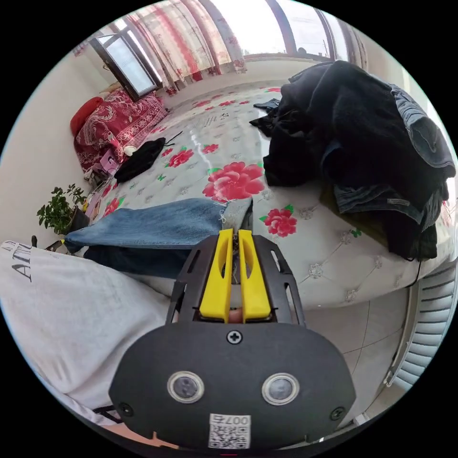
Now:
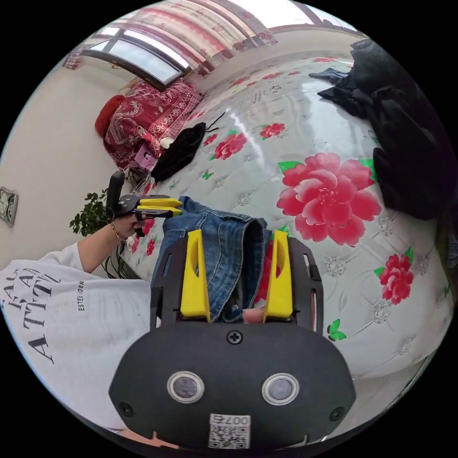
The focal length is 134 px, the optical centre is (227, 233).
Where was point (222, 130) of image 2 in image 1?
[177, 145]
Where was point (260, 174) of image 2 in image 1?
[195, 176]
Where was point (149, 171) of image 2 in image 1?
[110, 174]
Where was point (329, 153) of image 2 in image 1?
[239, 162]
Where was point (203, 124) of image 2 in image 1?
[163, 139]
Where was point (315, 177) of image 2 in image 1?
[227, 175]
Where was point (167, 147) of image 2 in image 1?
[130, 154]
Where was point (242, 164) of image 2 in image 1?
[185, 170]
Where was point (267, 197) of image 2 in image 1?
[198, 188]
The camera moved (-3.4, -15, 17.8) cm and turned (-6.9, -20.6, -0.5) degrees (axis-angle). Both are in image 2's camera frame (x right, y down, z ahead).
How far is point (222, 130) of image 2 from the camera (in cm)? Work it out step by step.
In image 1: (177, 145)
Lens distortion: too large to triangulate
Estimated depth ≈ 57.8 cm
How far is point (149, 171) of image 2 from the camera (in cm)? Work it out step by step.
In image 1: (110, 174)
Lens distortion: too large to triangulate
Estimated depth ≈ 110.5 cm
